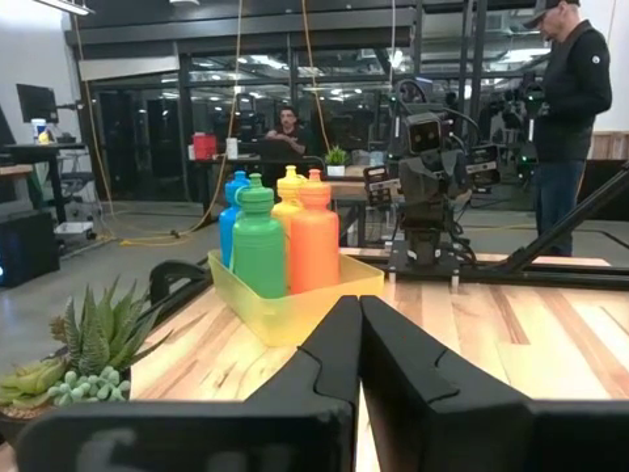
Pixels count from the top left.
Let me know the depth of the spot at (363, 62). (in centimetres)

Approximately 478.1 cm.

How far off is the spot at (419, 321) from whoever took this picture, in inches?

Approximately 23.1 in.

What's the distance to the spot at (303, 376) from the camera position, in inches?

Approximately 2.5 in.

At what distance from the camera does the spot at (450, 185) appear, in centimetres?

Approximately 55.9 cm.

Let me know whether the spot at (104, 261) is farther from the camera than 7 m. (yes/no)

No.

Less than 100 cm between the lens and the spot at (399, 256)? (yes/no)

Yes.

